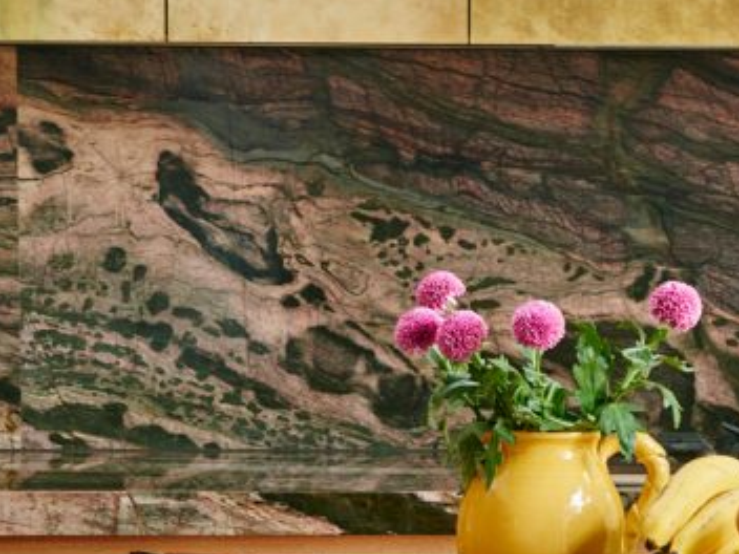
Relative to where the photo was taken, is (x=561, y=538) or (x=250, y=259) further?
(x=250, y=259)

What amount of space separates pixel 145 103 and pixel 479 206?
66 cm

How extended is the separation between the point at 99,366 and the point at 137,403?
10 cm

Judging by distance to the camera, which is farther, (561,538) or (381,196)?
(381,196)

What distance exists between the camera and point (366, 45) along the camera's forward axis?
3.40 m

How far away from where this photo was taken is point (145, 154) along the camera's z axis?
3789mm

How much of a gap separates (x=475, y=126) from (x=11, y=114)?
0.88m

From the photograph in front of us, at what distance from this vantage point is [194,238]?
3.79 meters

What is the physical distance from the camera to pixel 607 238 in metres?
3.79

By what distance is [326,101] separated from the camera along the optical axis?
3790 millimetres

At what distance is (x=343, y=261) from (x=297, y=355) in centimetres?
20

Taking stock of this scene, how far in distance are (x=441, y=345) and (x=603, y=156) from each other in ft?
6.31

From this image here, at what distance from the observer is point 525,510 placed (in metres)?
1.91

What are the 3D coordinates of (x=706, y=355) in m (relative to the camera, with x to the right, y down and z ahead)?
(0.64, 0.15, 3.78)

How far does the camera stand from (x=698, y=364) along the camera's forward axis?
3783 millimetres

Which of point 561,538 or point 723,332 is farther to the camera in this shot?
point 723,332

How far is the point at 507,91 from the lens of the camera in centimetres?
379

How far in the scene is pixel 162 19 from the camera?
11.1 feet

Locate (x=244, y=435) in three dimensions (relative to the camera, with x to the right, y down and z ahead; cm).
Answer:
(-24, 30, 380)

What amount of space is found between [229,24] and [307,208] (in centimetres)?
51

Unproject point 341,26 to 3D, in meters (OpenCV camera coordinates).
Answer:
(-0.05, -0.42, 3.38)
